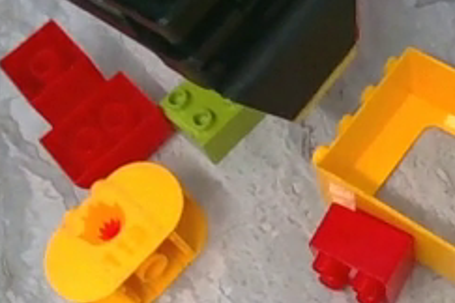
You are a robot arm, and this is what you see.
Prompt: Is the horizontal gap from the small red brick at (x=362, y=257) to the left edge bigger than half the image width?
Response: yes

Prompt: Suppose the picture is rotated 270 degrees clockwise. Is the small red brick at (x=362, y=257) then in the top or bottom half?
Response: top

